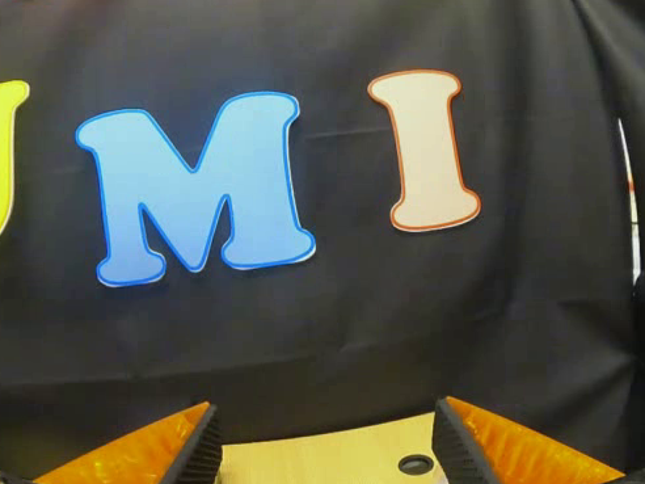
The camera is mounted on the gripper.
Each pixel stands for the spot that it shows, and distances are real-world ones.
est. distance point (x=316, y=337) to point (x=287, y=200): 24.2 cm
est. distance point (x=387, y=453) to point (x=362, y=89): 64.4 cm
est. distance point (x=629, y=251) to point (x=391, y=93): 54.1 cm
distance from camera to point (x=629, y=251): 62.4 cm
range to point (x=316, y=337): 63.2 cm
depth at point (x=387, y=453): 56.7 cm
point (x=362, y=89) distance from lens: 62.1 cm
lens-to-point (x=287, y=200) distance: 61.0 cm
